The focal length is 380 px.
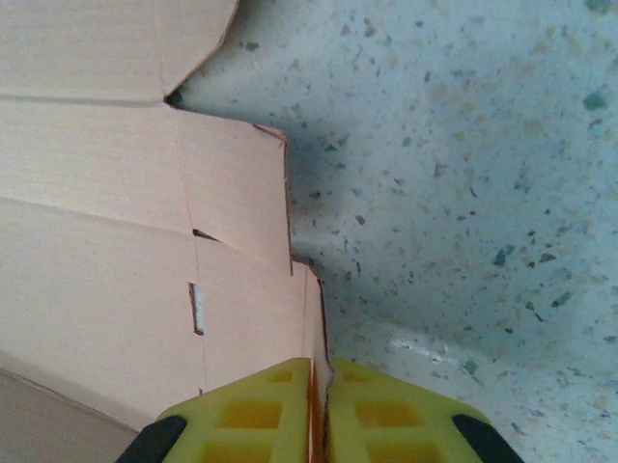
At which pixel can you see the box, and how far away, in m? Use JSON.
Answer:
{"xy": [107, 242], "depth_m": 0.139}

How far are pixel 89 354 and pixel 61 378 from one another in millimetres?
32

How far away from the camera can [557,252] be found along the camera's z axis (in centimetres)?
8.4

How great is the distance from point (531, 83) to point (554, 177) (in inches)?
0.80

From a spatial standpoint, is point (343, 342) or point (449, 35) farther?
point (343, 342)

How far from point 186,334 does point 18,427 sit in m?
0.12

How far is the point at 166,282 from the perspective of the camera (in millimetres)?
133

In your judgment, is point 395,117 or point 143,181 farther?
point 143,181

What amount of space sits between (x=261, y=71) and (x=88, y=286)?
11.4 centimetres

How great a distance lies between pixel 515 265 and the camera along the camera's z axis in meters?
0.09

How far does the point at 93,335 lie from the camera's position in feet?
0.53

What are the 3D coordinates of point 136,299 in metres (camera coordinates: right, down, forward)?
(-0.066, 0.024, 0.143)

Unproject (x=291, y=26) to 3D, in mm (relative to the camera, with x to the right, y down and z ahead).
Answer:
(-5, -51, 92)

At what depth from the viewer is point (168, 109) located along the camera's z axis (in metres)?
0.11

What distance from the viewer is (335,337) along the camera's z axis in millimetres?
114

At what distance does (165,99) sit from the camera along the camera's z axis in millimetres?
111

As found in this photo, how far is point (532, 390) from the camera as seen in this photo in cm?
9.5

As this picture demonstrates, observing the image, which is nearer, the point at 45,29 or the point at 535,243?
the point at 535,243
